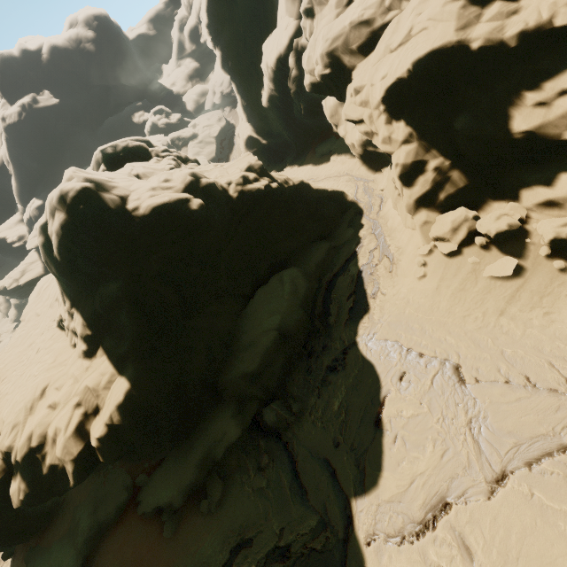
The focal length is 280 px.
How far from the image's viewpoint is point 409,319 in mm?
11578

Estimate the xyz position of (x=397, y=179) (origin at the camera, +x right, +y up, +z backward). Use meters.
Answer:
(5.29, 4.84, -13.17)

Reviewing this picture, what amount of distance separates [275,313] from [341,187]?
15371 millimetres

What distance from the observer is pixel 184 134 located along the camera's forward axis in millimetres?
55344

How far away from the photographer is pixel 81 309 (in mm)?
12133

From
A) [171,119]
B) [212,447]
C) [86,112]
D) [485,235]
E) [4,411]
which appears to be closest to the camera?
[485,235]

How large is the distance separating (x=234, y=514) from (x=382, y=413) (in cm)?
660

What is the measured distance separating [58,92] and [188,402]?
293ft

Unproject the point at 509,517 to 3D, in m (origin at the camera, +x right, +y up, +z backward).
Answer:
(5.31, -5.49, -6.64)

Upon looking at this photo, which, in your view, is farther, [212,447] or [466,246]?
[212,447]

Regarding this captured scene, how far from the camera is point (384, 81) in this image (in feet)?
38.9

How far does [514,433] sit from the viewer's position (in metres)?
7.55

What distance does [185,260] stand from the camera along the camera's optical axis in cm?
1312

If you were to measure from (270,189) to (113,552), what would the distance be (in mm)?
17685

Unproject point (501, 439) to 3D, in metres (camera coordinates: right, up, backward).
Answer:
(5.86, -4.20, -7.61)

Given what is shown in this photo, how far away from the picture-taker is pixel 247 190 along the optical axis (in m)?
14.5

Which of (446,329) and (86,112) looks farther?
(86,112)

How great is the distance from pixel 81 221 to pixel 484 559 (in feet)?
48.4

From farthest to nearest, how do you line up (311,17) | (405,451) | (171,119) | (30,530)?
(171,119)
(311,17)
(30,530)
(405,451)

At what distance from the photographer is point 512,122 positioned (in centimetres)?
993

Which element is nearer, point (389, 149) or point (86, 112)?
point (389, 149)

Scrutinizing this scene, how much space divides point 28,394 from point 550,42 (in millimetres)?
23644

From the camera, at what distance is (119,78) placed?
2857 inches
